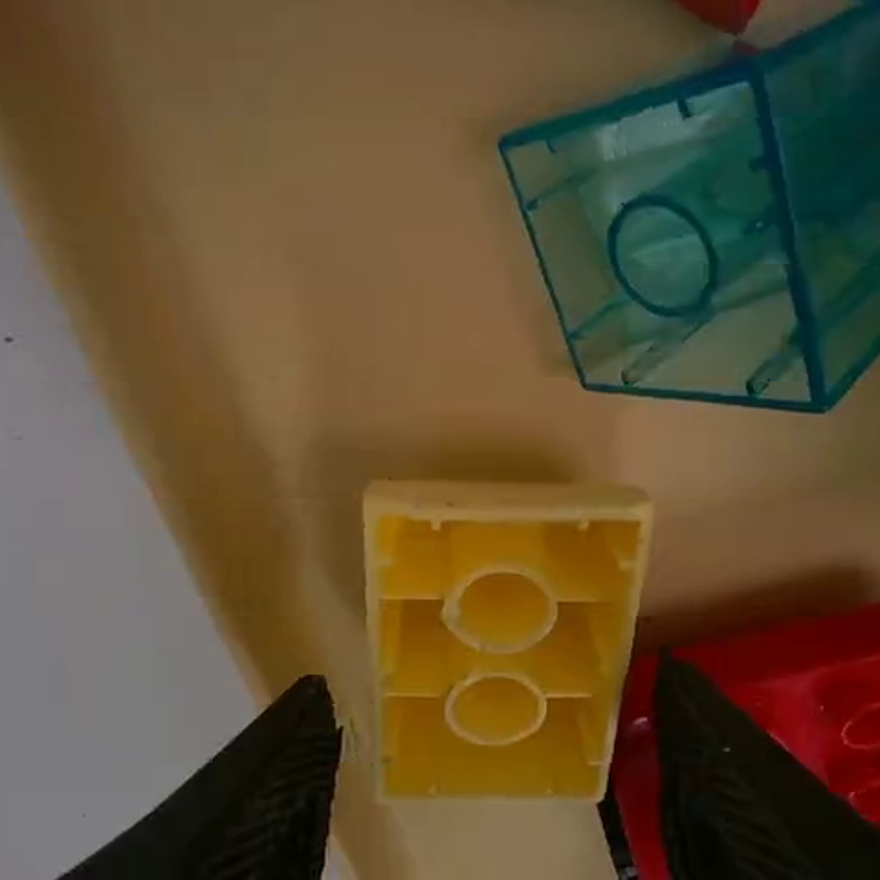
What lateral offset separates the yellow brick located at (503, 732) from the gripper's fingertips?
1 mm to the right
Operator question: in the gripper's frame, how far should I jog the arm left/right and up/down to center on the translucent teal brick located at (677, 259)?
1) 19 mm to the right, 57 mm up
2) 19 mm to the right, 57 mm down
1) 19 mm to the right, 57 mm up
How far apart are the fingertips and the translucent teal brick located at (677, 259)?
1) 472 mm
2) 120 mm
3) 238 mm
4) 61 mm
4) 61 mm
